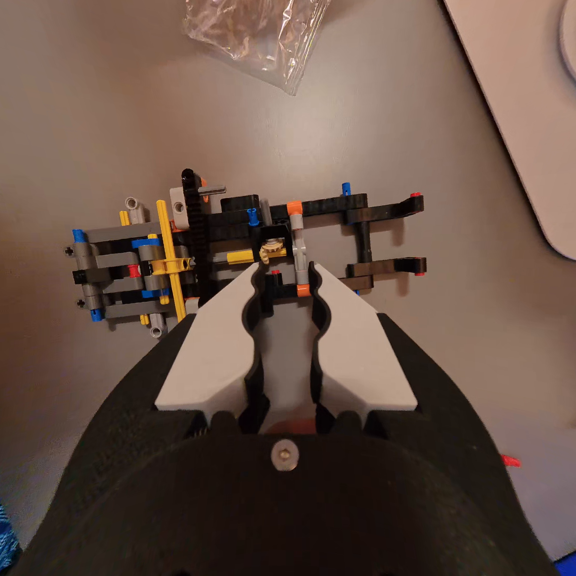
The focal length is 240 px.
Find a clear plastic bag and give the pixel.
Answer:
(259,37)

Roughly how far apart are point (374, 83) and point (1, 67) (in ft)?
0.775

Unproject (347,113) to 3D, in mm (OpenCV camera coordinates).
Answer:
(37, -107, 149)

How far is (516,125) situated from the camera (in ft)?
0.466

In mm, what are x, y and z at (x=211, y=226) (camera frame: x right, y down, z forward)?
(-46, -37, 146)

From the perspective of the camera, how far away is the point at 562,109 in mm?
140

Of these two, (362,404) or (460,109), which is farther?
(460,109)

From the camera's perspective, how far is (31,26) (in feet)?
0.499

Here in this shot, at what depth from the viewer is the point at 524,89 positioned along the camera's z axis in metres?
0.141

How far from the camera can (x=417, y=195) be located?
4.97 inches

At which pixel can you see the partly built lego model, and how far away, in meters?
(237, 246), 0.156 meters

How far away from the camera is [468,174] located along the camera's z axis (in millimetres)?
148

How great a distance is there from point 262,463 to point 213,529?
12mm

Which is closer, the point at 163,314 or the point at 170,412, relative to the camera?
the point at 170,412

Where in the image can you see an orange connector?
(302, 289)

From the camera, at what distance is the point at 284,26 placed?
147 mm

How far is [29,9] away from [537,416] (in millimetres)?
412

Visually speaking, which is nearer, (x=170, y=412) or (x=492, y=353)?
(x=170, y=412)

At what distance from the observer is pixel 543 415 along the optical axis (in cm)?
15.5

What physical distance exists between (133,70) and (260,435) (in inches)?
8.49
